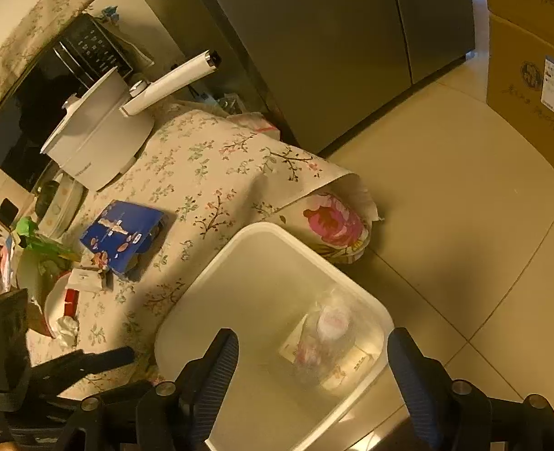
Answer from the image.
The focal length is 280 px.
Query: Does the surface at column 222, row 175 or the surface at column 92, row 214 sit farther from the camera?
Result: the surface at column 92, row 214
Query: Depth estimate for the surface at column 360, row 96, please. No need to be exact.
Result: 25 inches
Query: Let me check the distance from the surface at column 481, row 156 to the surface at column 206, row 333. No need to be exact.
Result: 27 inches
Query: the surface at column 355, row 196 vs the surface at column 481, row 156, which is further away
Result: the surface at column 481, row 156
Query: Guess how far the surface at column 443, row 160 is from the lens. No need to be exact.
Result: 22 inches
Query: Along the viewing direction, how far away is the surface at column 206, row 333? No need to be exact.
Result: 14 inches
